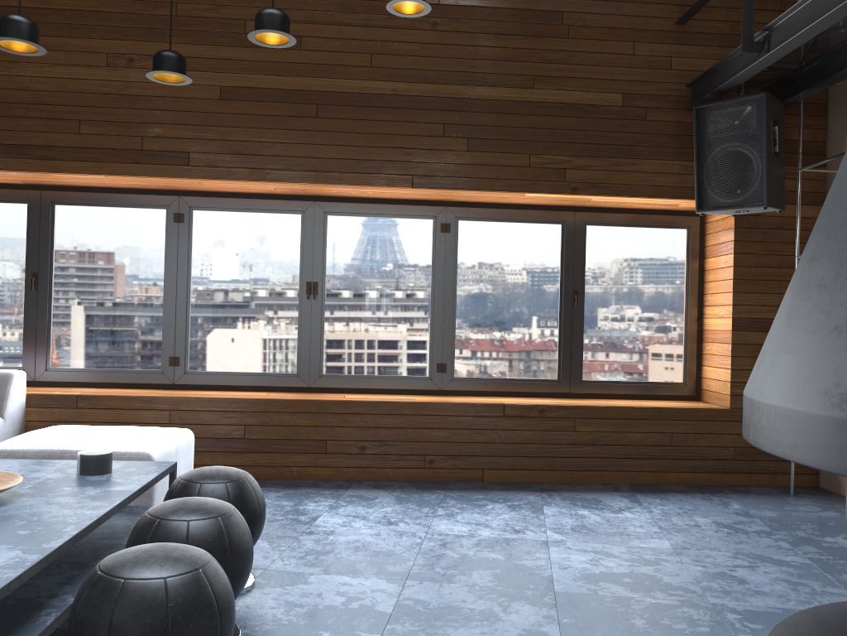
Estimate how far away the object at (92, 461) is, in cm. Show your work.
Edges: (77, 463), (112, 463)
Real size ≈ 13.9 cm
Apparent size = 112 - 77 = 35 px
Focal length ≈ 730 px
Distance = focal length · real size / apparent size = 730 · 13.9 / 35 = 289.9 cm
